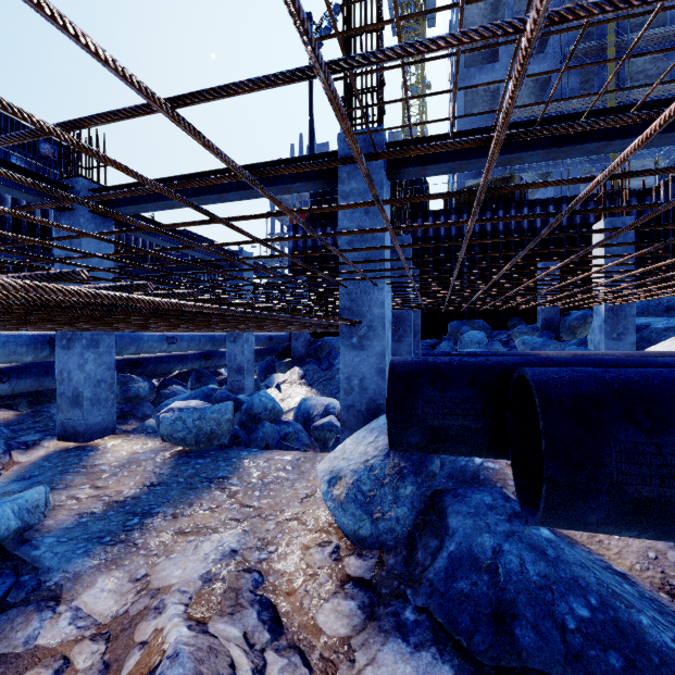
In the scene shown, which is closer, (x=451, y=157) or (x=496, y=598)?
(x=496, y=598)

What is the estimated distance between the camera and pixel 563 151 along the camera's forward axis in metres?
4.06

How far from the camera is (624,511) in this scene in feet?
4.02

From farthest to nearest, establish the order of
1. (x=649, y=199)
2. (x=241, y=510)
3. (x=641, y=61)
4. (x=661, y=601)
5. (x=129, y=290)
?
(x=641, y=61) > (x=649, y=199) > (x=241, y=510) > (x=661, y=601) > (x=129, y=290)

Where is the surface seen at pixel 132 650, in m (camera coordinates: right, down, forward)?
(-1.13, 1.73, 1.92)

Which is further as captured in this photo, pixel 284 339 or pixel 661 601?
pixel 284 339

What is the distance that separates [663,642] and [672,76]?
40.8m

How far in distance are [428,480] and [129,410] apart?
29.0 feet

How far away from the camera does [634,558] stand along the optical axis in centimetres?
250

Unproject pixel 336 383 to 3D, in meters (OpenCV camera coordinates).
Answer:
(-0.03, 1.61, 12.22)

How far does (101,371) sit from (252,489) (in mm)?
4037

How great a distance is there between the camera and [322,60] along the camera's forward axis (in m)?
0.79

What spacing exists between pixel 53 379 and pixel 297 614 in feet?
27.4

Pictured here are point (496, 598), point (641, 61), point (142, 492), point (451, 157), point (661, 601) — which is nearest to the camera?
point (496, 598)

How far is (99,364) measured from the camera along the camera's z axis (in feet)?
19.9

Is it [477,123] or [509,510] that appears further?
[477,123]

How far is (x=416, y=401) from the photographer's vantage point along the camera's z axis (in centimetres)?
220

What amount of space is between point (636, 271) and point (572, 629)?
3.45 meters

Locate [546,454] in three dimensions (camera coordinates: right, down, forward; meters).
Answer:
(0.77, 0.43, 1.27)

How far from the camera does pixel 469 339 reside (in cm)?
1308

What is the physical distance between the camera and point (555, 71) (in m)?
3.15

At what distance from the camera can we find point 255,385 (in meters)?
13.2

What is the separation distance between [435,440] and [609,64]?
37.0 meters
